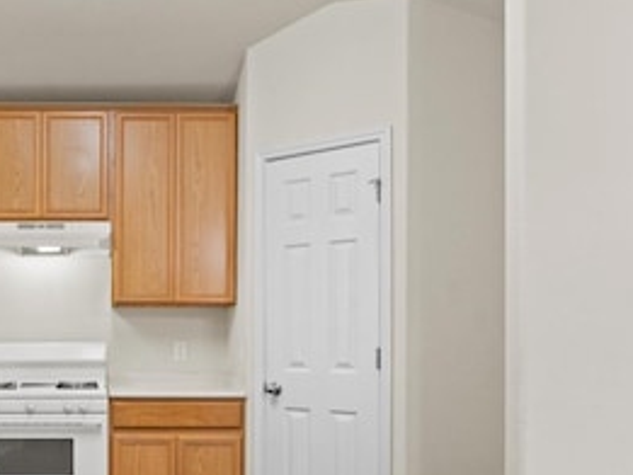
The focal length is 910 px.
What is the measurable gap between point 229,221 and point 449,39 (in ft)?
4.68

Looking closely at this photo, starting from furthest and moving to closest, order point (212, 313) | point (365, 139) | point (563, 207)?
point (212, 313) > point (365, 139) > point (563, 207)

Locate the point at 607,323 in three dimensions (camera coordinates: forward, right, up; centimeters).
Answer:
(297, 87, -27)

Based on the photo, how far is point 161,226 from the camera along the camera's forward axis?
15.9 ft

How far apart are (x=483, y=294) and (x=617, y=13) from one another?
1446 mm

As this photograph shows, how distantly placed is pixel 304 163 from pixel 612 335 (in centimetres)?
192

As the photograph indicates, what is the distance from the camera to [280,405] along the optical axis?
175 inches

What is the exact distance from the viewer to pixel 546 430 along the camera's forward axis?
290 cm

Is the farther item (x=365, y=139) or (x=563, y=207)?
(x=365, y=139)

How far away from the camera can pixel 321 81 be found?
14.7ft

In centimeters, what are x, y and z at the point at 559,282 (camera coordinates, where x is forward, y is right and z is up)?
(295, 72, -15)

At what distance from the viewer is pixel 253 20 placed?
4.59 m

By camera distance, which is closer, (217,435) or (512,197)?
(512,197)

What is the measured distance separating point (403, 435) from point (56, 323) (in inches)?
83.7

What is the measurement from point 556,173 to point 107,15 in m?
2.45

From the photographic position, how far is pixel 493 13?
4.30 meters

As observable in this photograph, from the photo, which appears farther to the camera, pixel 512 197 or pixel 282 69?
pixel 282 69

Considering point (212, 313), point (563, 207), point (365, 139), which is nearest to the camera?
point (563, 207)

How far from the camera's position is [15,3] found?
14.1ft

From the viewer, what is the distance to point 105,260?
201 inches

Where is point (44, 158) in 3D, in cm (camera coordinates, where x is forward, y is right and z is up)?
(477, -146, 43)

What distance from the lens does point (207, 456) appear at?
450 centimetres

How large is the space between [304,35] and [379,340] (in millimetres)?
1532
